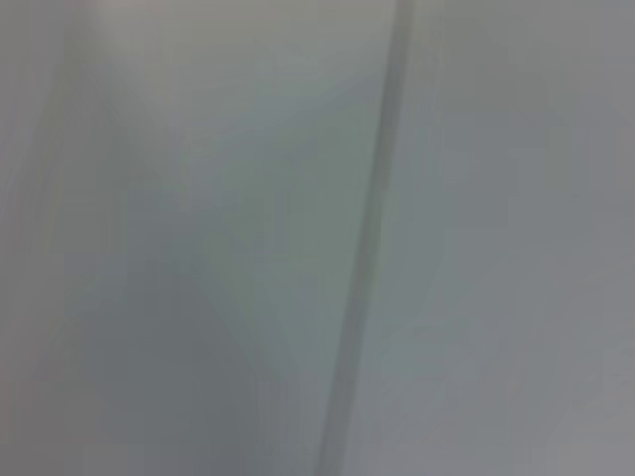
What depth does the camera see the point at [561, 115] at? [mm] Format: JSON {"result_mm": 288}
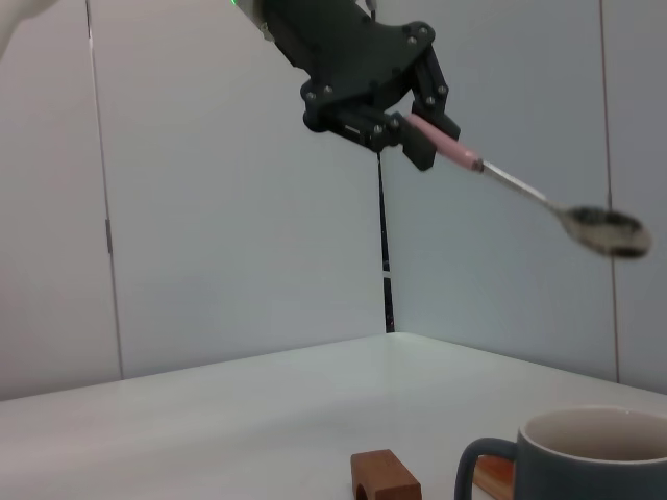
What depth does the camera see the point at [380, 36] at? [mm] Format: JSON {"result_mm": 383}
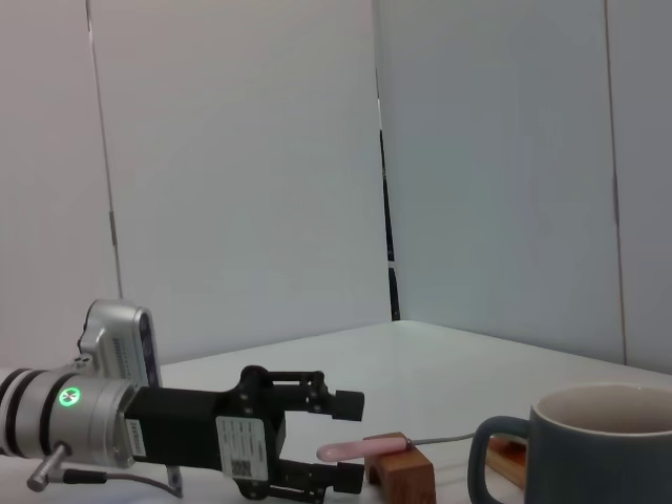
What depth does the camera see the point at [125, 310] at? [mm] Format: JSON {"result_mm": 428}
